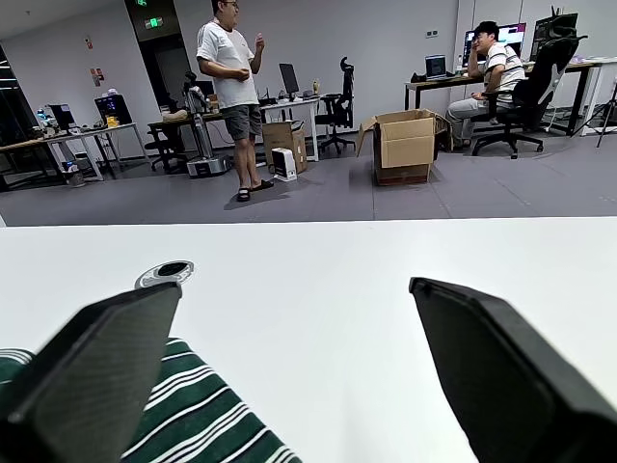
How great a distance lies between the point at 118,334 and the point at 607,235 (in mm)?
389

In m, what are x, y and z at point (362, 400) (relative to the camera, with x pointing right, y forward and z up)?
(0.032, 0.167, -0.084)

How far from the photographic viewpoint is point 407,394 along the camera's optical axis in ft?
0.552

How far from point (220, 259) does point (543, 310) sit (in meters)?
0.291

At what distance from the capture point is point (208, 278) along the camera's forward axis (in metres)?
0.299

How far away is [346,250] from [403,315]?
0.349 feet

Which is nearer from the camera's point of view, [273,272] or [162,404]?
[162,404]

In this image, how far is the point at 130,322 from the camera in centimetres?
6.9

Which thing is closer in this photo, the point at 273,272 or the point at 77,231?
the point at 273,272

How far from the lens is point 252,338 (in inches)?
8.61

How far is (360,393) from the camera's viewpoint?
6.74 inches

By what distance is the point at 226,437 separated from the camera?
15.2 centimetres

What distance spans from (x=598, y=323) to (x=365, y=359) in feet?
0.520

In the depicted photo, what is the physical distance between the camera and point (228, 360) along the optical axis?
20.2 cm

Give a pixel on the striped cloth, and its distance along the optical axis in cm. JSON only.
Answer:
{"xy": [194, 404], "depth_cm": 17.1}

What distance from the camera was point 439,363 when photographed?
0.269 ft

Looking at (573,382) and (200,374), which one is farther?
(200,374)

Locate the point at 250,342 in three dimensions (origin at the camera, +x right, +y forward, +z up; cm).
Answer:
(-4.1, 21.5, -6.6)
